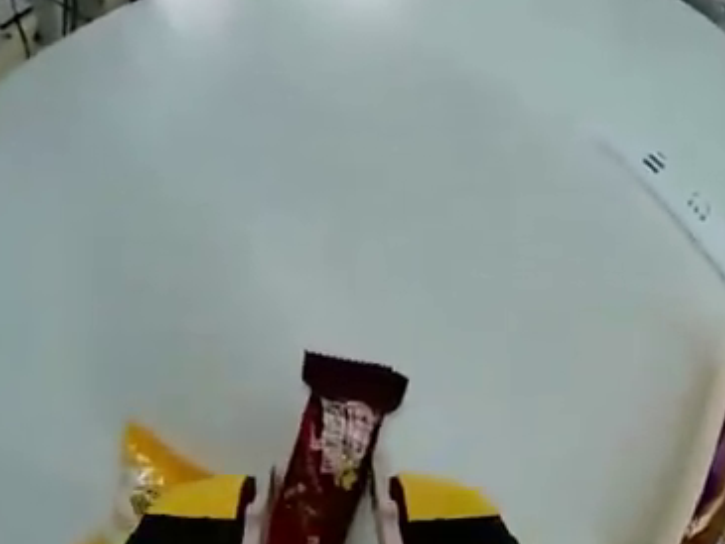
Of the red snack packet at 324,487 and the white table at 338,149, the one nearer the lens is the red snack packet.
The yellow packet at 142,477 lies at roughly 11.1 centimetres from the camera.
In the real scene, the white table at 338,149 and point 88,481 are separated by 20.0 centimetres, point to point.
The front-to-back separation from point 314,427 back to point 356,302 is 3.6 centimetres.
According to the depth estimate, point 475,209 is 19.7 centimetres from the camera.
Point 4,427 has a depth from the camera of 13.3 centimetres.
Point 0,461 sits 12.5 centimetres from the camera.
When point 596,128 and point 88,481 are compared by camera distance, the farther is point 596,128.
